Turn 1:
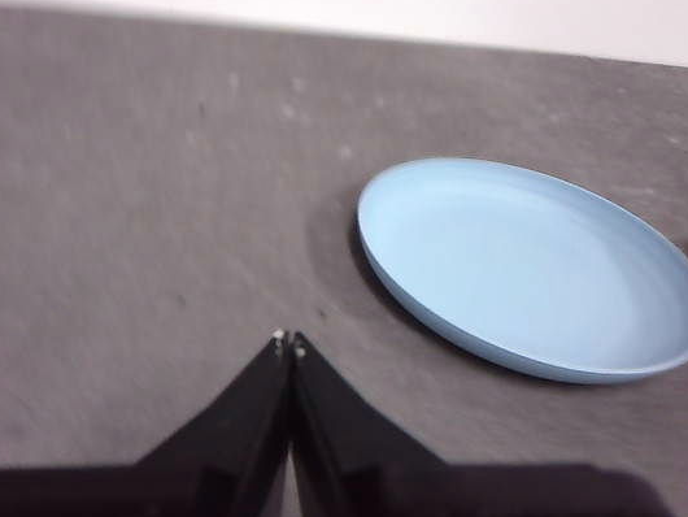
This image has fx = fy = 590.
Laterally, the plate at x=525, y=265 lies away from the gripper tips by 5.8 in to the right.
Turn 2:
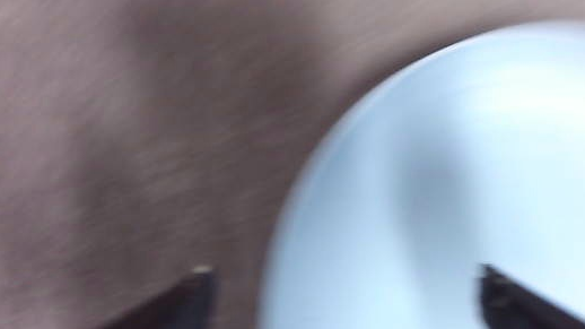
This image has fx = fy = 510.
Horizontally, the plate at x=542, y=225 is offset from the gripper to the right.
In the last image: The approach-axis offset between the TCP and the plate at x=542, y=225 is 3.0 in.
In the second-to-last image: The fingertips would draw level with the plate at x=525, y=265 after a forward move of 8.7 in.
